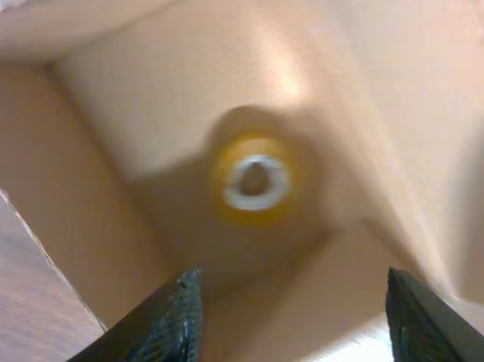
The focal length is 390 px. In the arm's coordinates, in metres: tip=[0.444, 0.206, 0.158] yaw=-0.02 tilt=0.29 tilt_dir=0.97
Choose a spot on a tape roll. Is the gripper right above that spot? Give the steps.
Tape roll: at (255, 169)
Going straight down, the gripper lands at: (257, 156)
Gap right in the image ≈ -0.001 m
Gap up in the image ≈ -0.010 m
Image right, in the arm's axes = (cos(yaw), sin(yaw)) = (cos(-0.02), sin(-0.02)) = (1.000, -0.020)
Image up, in the arm's axes = (-sin(yaw), cos(yaw)) = (0.020, 1.000)
Move = gap right * image right + gap up * image up = -0.001 * (1.000, -0.020) + (-0.010) * (0.020, 1.000) = (-0.001, -0.010) m
New position = tip + move = (0.444, 0.206) + (-0.001, -0.010) = (0.443, 0.196) m
Length of the move = sqrt((-0.001)^2 + (-0.010)^2) = 0.010 m
Lined up (within 0.02 m)? 0.010 < 0.02, so yes
